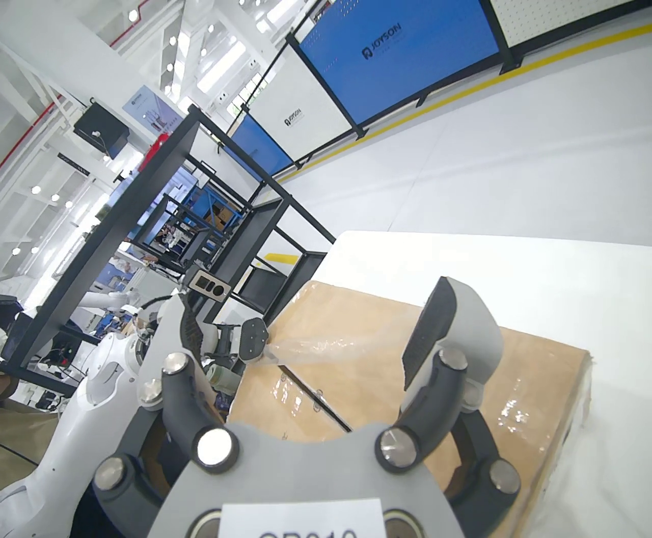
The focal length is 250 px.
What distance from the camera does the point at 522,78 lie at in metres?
1.458

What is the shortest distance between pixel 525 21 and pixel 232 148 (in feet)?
6.940

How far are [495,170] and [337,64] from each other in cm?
192.6

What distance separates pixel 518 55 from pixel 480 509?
100.35 inches

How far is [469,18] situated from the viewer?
59.26 inches

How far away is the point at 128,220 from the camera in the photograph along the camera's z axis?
2.198 ft

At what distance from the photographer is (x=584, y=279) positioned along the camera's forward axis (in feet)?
0.883

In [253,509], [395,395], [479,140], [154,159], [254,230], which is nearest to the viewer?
[253,509]

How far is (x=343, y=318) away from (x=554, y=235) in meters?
1.088

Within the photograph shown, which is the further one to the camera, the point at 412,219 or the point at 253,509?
the point at 412,219

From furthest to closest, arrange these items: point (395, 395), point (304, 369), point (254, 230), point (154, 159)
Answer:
point (254, 230), point (154, 159), point (304, 369), point (395, 395)

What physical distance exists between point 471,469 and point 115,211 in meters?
0.730

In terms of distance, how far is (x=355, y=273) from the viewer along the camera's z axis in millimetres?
578

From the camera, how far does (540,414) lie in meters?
0.126

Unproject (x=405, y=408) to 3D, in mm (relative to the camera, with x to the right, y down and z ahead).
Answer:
(24, 39, 68)

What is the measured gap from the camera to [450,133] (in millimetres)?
1692

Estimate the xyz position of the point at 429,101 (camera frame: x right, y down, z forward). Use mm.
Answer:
(1012, -1530, 2175)

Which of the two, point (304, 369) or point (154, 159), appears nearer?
point (304, 369)

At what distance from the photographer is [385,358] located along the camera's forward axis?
0.212 m

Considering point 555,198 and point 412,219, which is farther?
point 412,219

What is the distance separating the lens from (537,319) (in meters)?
0.285

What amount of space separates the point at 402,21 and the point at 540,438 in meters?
2.593

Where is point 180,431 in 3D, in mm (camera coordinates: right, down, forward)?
(-36, 42, 62)
